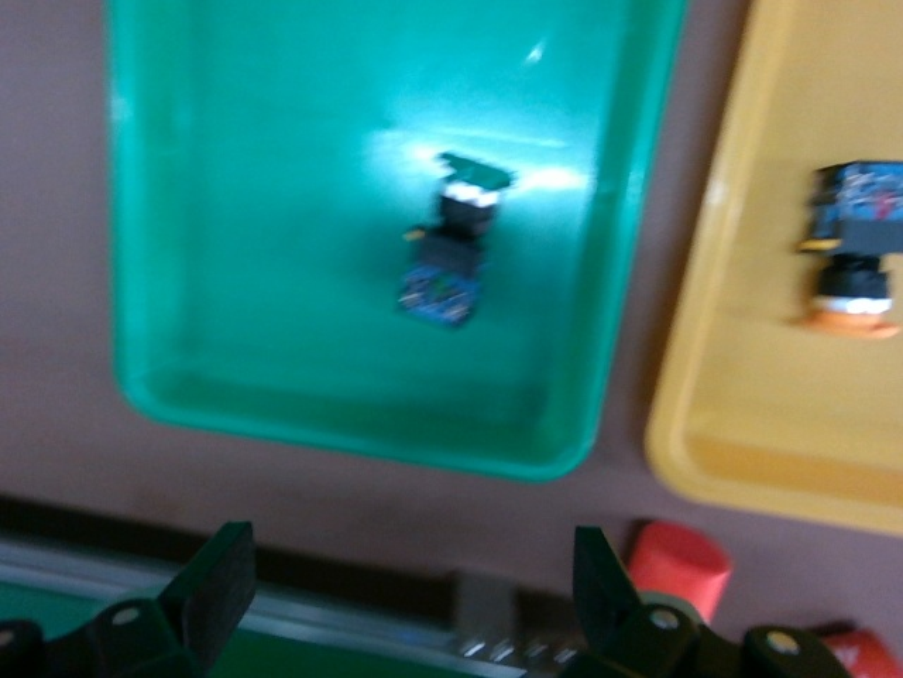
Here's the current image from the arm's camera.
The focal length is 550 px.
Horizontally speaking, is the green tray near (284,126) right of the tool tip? no
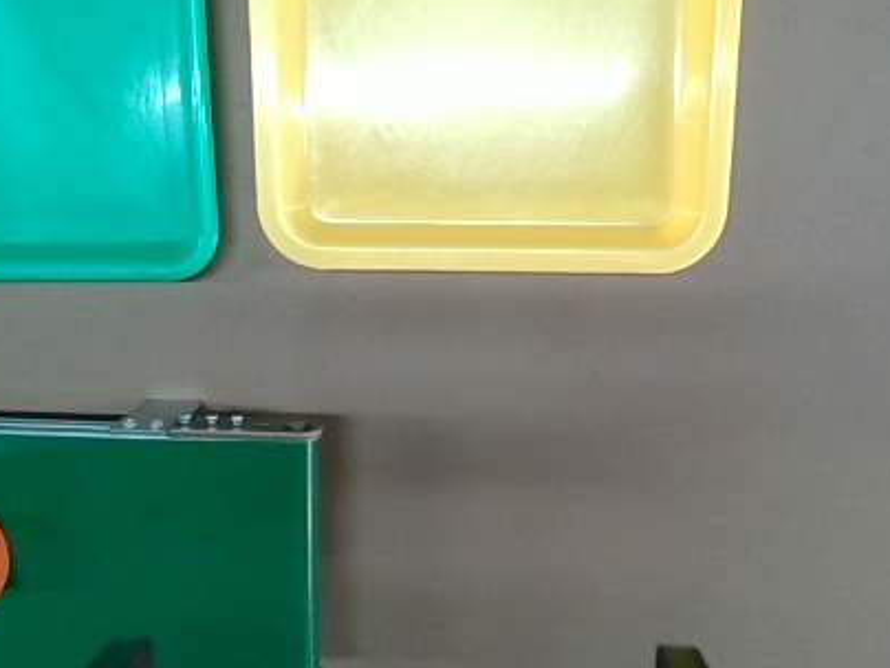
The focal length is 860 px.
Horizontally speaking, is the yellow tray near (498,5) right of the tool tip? yes
